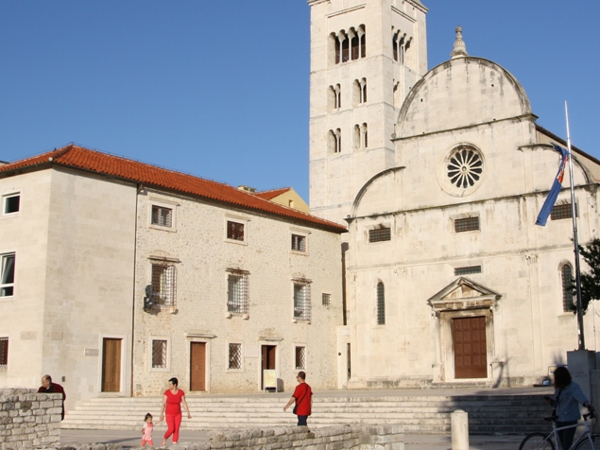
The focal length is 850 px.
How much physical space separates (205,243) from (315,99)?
97.8ft

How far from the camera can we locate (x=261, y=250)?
129 ft

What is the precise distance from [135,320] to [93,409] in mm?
4168

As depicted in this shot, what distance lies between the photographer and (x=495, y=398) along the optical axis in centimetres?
2527

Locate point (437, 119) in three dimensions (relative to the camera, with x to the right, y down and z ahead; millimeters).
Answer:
(6452, -4930, 39066)

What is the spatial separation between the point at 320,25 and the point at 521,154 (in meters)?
32.9

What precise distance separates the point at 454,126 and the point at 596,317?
1095 centimetres

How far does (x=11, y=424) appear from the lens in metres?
19.6

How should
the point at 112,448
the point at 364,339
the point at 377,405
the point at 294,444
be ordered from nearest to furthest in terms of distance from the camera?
the point at 112,448 → the point at 294,444 → the point at 377,405 → the point at 364,339

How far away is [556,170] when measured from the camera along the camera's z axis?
3484cm

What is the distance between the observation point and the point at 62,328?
31.0 meters

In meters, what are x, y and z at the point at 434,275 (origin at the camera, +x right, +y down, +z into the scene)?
(6.03, 2.27, 37.79)

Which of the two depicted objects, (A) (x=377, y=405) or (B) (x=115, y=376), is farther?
(B) (x=115, y=376)

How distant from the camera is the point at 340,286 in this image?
144 feet

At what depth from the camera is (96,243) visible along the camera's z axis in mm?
32660

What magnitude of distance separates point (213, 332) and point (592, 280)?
53.9ft

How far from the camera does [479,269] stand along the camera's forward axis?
3657 centimetres

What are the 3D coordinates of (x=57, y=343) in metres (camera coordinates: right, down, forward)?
(-8.53, 4.16, 30.82)

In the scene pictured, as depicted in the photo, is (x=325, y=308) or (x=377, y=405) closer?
(x=377, y=405)

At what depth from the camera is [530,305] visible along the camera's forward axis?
34791 millimetres

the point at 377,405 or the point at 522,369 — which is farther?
the point at 522,369

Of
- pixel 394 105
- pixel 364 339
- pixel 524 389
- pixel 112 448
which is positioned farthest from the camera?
pixel 394 105

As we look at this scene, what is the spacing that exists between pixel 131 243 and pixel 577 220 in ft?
58.9
